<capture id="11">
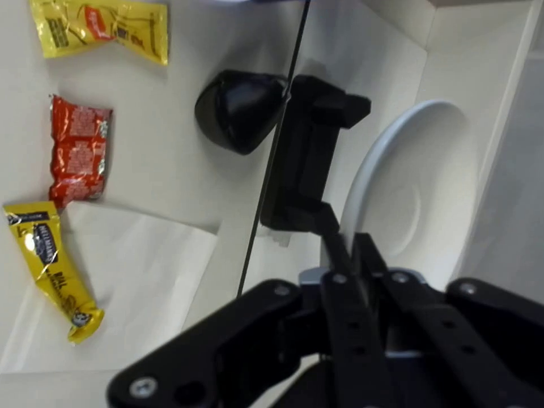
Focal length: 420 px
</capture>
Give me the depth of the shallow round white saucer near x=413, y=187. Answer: 8.7 in.
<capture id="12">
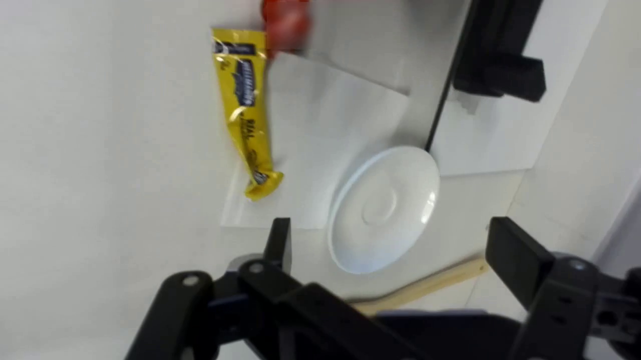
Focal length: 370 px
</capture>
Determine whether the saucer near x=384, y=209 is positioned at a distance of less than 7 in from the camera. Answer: no
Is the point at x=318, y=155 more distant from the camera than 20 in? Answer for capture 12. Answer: no
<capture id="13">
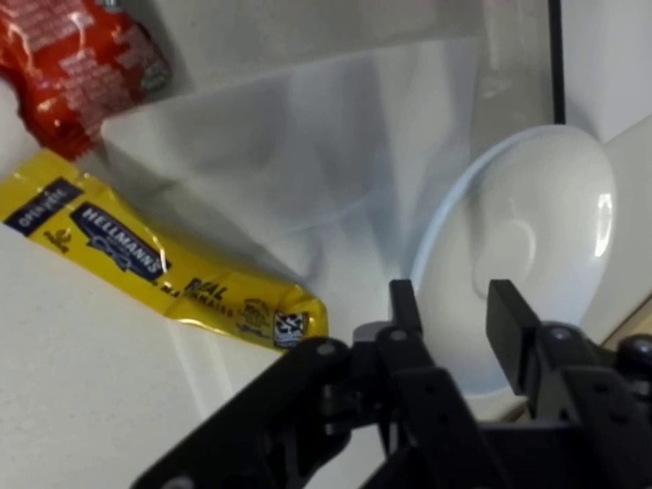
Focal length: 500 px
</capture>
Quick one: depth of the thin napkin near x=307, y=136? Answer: 6.0 in from the camera.
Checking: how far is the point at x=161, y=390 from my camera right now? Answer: The depth is 6.3 in.
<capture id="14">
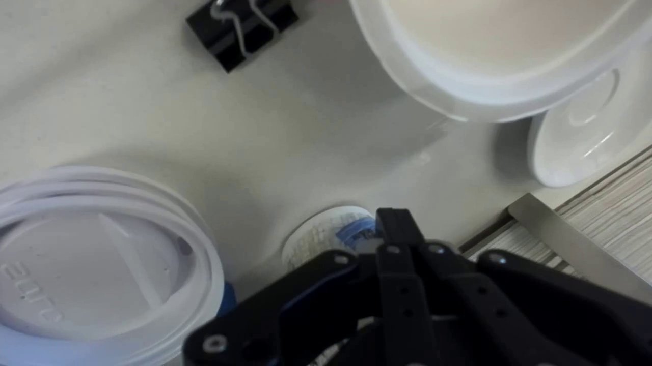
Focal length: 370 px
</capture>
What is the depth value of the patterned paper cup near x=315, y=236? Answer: 7.7 in.
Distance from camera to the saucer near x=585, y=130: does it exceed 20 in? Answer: no
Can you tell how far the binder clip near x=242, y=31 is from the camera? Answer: Approximately 4.6 in.
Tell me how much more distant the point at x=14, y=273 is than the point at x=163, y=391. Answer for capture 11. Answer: Around 6.5 in deeper.
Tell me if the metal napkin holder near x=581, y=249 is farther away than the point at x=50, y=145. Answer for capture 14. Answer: yes
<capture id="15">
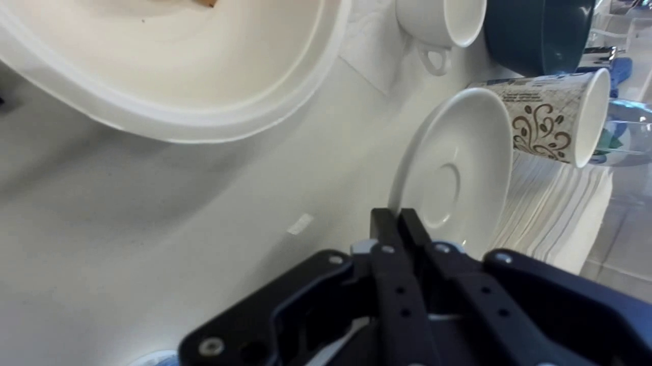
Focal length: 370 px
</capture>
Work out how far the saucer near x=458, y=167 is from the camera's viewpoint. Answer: 8.1 in from the camera.
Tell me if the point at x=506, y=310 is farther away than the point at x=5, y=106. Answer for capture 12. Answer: yes
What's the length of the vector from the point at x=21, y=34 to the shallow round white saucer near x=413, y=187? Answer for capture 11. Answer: Somewhere around 8.8 in.
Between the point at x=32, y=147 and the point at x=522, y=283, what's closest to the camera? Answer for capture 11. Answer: Looks like the point at x=32, y=147.
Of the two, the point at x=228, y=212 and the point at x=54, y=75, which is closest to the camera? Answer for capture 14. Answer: The point at x=54, y=75, by the look of it.
